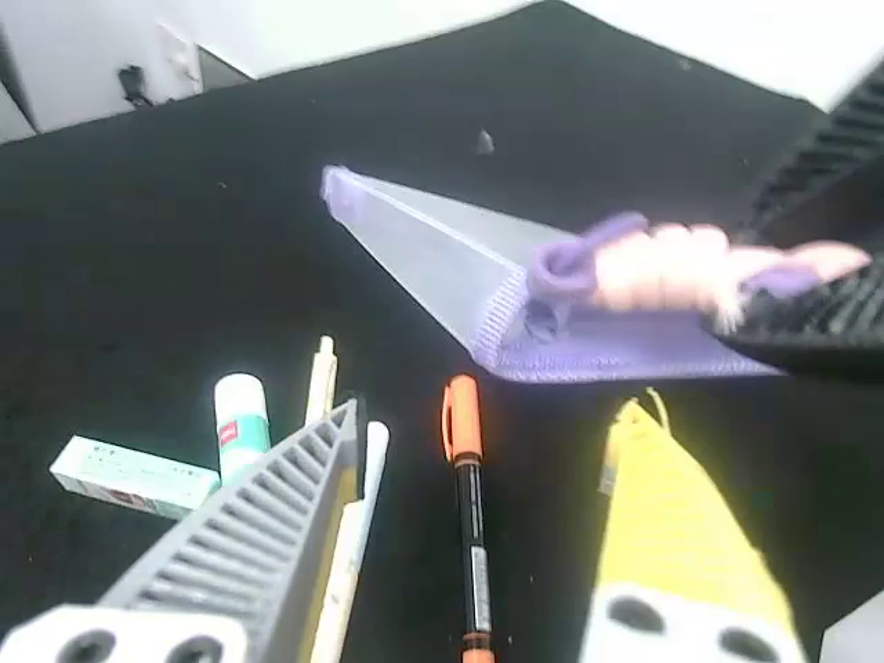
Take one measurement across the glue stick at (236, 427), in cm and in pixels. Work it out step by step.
Actual span ≈ 2.0 cm
Edges: (217, 429), (267, 425)
Apparent span = sqrt((267 - 217)^2 + (429 - 425)^2) = 50 px
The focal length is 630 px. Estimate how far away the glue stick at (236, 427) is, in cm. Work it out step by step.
Distance = focal length * actual span / apparent span = 630 * 2.0 / 50 = 25.2 cm
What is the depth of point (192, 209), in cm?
41.2
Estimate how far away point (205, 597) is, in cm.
8.1
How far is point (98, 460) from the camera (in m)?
0.242
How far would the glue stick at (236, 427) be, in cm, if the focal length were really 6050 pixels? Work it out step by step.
Distance = focal length * actual span / apparent span = 6050 * 2.0 / 50 = 242.0 cm
